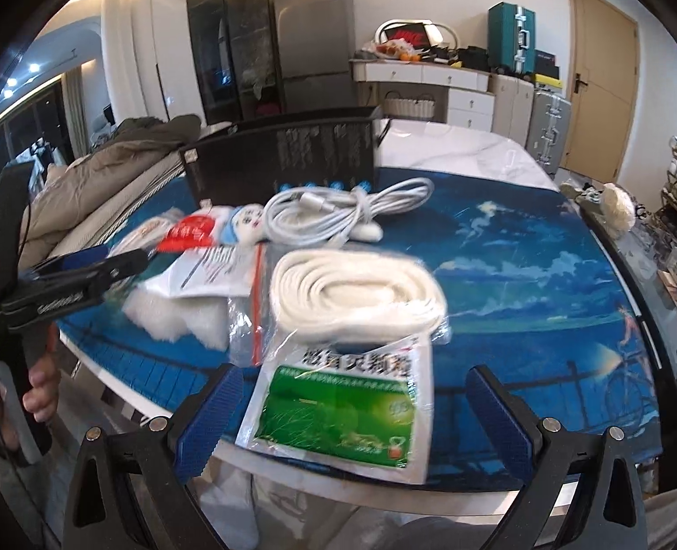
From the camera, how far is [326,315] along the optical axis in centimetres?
11.3

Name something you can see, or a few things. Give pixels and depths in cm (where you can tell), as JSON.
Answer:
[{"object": "green-and-white sachet", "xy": [346, 401], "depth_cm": 9.6}, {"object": "glass side table", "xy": [658, 264]}, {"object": "bagged flat white band roll", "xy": [359, 291]}]

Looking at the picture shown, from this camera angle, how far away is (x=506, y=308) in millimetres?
124

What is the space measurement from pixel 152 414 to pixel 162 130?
1117mm

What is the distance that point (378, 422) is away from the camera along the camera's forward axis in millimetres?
90

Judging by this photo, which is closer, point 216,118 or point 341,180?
point 341,180

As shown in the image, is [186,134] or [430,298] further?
[186,134]

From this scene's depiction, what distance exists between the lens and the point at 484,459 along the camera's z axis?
0.247ft

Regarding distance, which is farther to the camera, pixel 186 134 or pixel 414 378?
pixel 186 134

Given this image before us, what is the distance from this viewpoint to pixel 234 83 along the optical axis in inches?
64.53

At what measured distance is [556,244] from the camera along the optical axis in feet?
0.514

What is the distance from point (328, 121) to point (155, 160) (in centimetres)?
101.2

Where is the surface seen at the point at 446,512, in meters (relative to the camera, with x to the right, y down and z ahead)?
(0.038, 0.086, 0.064)

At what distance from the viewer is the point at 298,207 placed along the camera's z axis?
0.174 metres

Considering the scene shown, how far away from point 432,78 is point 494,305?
74.41 inches

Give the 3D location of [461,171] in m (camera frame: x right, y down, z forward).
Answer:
(0.125, -0.110, 0.246)

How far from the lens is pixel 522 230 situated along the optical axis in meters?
0.170

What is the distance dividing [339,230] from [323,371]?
89 millimetres
